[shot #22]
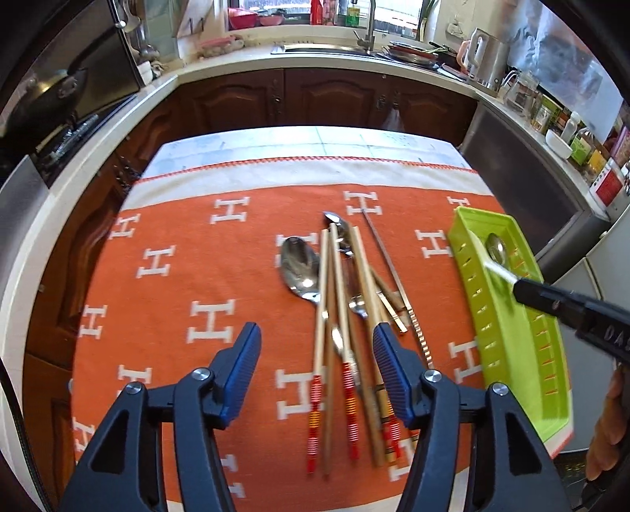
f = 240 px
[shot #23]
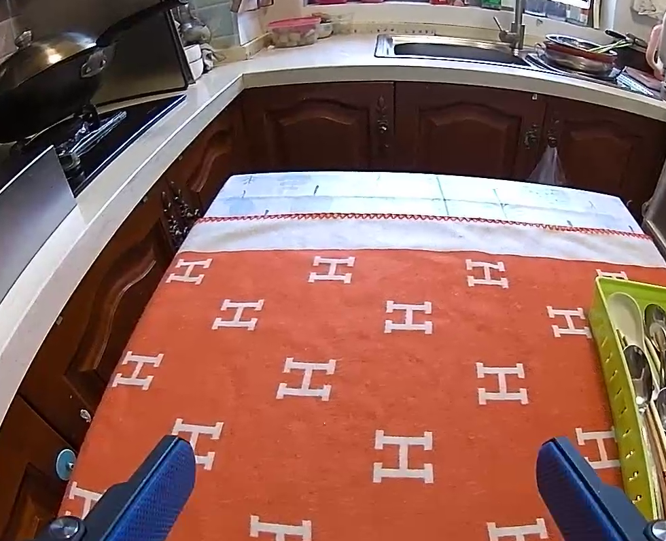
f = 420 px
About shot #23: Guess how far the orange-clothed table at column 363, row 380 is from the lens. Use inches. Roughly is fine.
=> Looking through the camera, the orange-clothed table at column 363, row 380 is about 14 in away.
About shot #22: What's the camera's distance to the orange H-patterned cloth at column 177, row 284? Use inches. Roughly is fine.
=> Measured from the camera, the orange H-patterned cloth at column 177, row 284 is 9 in away.
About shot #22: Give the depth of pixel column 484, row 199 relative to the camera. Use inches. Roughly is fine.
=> The camera depth at pixel column 484, row 199 is 14 in.
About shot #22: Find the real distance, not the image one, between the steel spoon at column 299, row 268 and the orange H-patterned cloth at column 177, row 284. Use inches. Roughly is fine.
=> Measured point to point, the steel spoon at column 299, row 268 and the orange H-patterned cloth at column 177, row 284 are 5 in apart.
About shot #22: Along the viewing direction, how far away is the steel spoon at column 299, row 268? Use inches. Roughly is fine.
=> The distance between the camera and the steel spoon at column 299, row 268 comes out to 9 in.
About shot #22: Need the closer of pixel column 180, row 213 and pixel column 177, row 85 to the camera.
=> Of pixel column 180, row 213 and pixel column 177, row 85, the lower depth value goes to pixel column 180, row 213.
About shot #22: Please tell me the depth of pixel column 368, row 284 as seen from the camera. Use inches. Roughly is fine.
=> Measured from the camera, pixel column 368, row 284 is 9 in away.
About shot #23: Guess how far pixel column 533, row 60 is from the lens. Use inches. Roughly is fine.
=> Pixel column 533, row 60 has a depth from the camera of 40 in.
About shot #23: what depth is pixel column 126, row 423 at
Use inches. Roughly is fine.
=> In camera coordinates, pixel column 126, row 423 has a depth of 13 in.
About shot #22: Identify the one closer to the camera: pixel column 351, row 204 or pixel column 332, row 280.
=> Looking at pixel column 351, row 204 and pixel column 332, row 280, the camera sits closer to pixel column 332, row 280.
